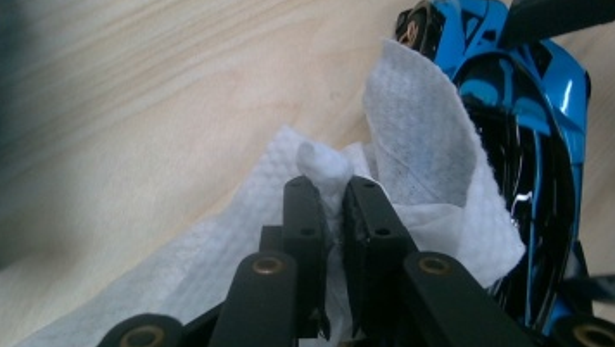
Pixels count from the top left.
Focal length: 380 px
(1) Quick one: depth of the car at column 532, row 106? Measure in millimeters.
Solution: 126 millimetres.
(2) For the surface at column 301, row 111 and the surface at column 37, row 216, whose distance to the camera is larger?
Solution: The surface at column 301, row 111.
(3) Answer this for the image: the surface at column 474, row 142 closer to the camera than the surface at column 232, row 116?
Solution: Yep.
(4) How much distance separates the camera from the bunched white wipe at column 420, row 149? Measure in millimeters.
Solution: 101 millimetres.
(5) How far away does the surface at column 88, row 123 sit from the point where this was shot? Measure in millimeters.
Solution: 109 millimetres.
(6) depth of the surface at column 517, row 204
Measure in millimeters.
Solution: 90 millimetres.
